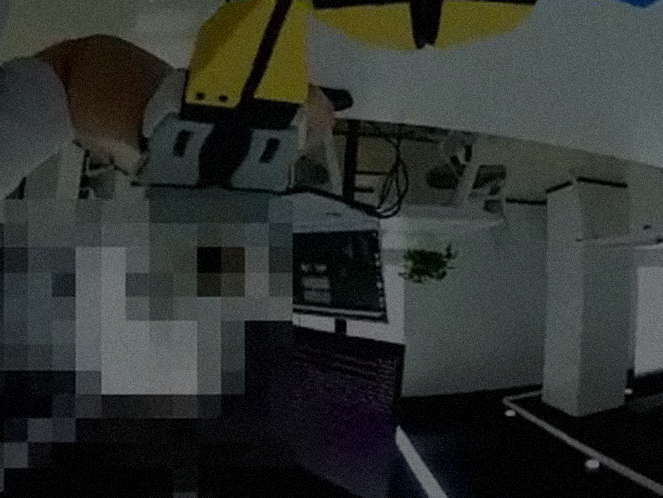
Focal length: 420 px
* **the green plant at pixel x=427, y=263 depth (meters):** 2.8
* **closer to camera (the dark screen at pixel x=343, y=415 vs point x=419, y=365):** dark screen at pixel x=343, y=415
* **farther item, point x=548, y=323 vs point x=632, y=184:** point x=548, y=323
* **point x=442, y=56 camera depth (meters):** 0.5
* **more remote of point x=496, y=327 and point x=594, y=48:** point x=496, y=327
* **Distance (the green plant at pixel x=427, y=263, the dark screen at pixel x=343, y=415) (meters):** 2.0
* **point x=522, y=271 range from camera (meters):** 4.5
